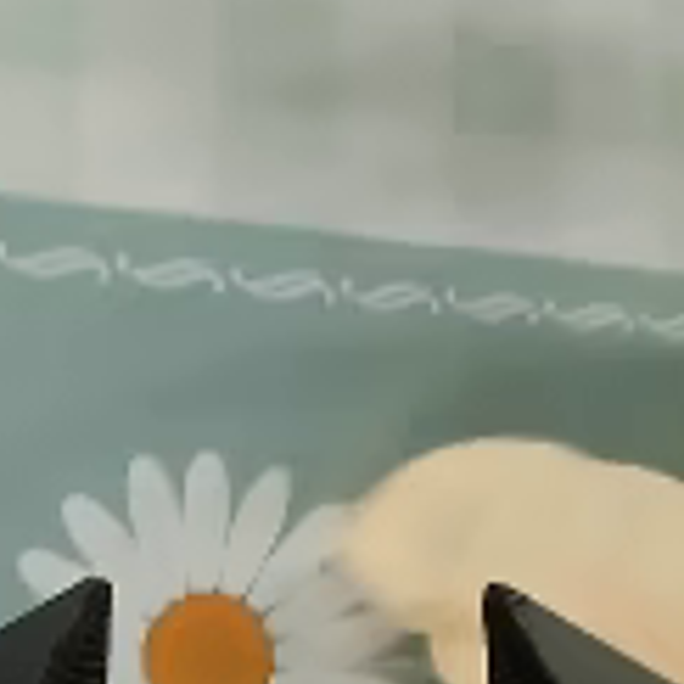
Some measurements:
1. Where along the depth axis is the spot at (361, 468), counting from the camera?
40.0 cm
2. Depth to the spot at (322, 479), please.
39.5 cm
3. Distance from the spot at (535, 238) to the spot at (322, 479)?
10.8 cm
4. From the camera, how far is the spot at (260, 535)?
38.5 cm
